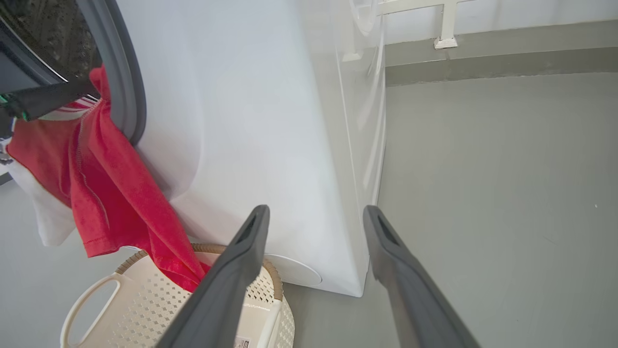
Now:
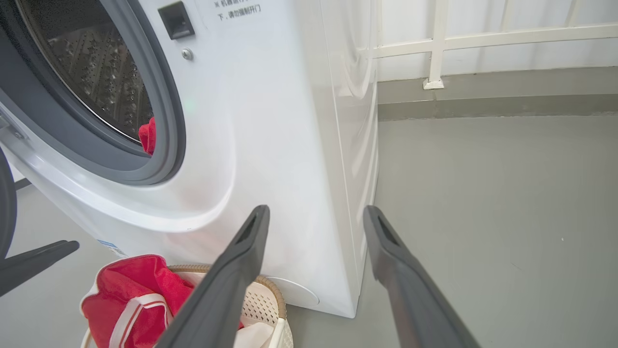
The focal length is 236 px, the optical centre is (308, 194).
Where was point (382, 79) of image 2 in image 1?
[389, 41]
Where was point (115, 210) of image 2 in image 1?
hidden
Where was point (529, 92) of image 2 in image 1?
[553, 47]
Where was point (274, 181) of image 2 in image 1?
[253, 127]
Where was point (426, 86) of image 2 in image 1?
[437, 45]
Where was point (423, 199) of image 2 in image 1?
[436, 168]
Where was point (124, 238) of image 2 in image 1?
hidden
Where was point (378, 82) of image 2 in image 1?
[385, 45]
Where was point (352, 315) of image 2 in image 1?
[359, 294]
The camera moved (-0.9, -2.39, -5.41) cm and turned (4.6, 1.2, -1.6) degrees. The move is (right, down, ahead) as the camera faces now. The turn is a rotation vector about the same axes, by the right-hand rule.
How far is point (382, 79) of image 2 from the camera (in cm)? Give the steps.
Same point in image 1: (389, 41)
Lens distortion: small
Corrected for the turn = (389, 41) rotated by (-4.6, -1.2, 1.6) degrees = (384, 70)
Shift in y = 70 - 79 = -9 px, too small to triangulate
Depth ≈ 110.9 cm
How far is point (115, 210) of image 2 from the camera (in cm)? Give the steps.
Same point in image 1: hidden, so can't triangulate
Depth ≈ 41.0 cm
